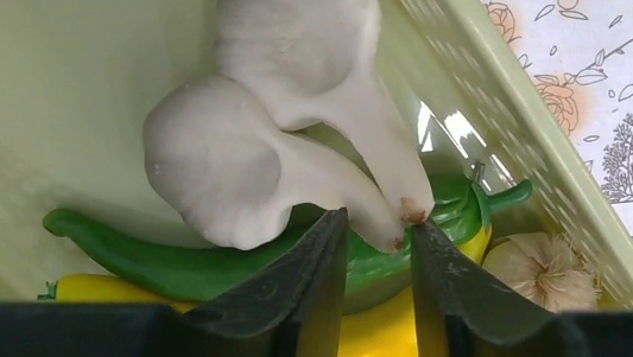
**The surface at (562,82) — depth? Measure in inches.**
~7.1 inches

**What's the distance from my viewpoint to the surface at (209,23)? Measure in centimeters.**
~18.3 centimeters

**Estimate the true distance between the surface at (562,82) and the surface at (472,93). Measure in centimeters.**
~4.3 centimeters

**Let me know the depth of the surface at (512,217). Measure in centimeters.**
~19.2 centimeters

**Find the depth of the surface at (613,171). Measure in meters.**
~0.192 meters

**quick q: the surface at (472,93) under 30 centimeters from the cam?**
Yes

